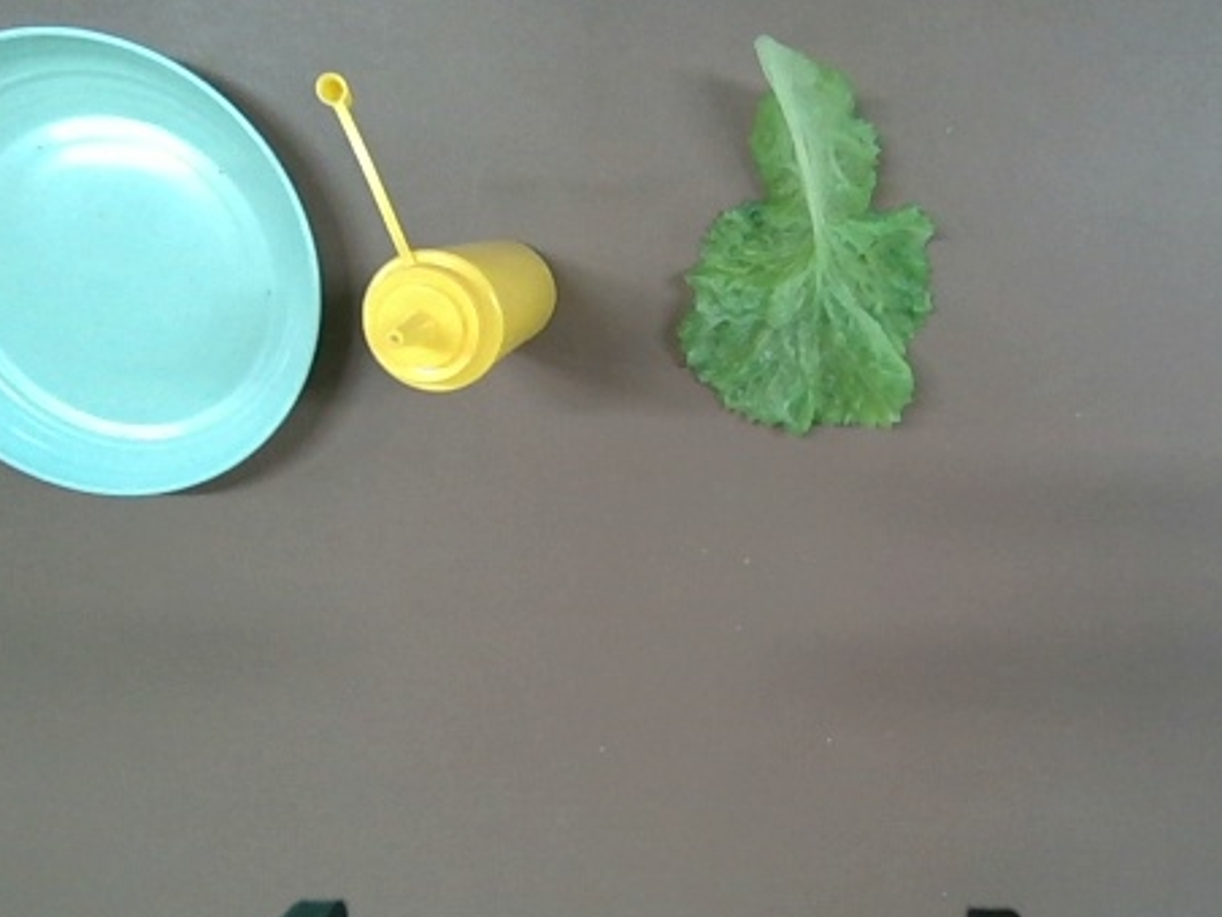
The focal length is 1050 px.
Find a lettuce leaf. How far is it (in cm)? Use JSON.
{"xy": [812, 277], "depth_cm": 46.4}
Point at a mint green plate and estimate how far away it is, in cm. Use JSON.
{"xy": [95, 277], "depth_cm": 47.3}
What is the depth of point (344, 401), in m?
0.498
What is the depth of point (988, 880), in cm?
58.4
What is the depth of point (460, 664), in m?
0.539
